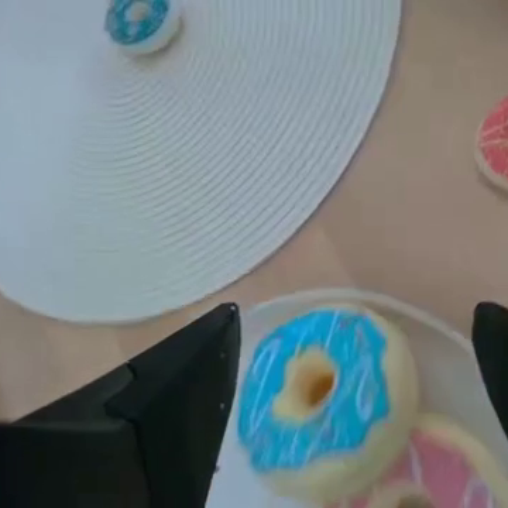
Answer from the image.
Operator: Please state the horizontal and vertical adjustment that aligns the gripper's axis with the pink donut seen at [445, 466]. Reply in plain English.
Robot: To center the pink donut seen at [445, 466] on the tool axis, the gripper moves 4.0 centimetres right and 8.5 centimetres down.
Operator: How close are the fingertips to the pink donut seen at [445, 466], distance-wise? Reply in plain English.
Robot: The pink donut seen at [445, 466] sits 10.3 centimetres from the gripper's fingertips.
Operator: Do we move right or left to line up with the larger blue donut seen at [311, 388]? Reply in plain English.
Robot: Horizontally, the larger blue donut seen at [311, 388] is offset from the gripper to the left.
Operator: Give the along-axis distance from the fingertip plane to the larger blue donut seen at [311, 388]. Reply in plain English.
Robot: Looking down the gripper's axis, the fingertips are behind the larger blue donut seen at [311, 388] by 6.7 centimetres.
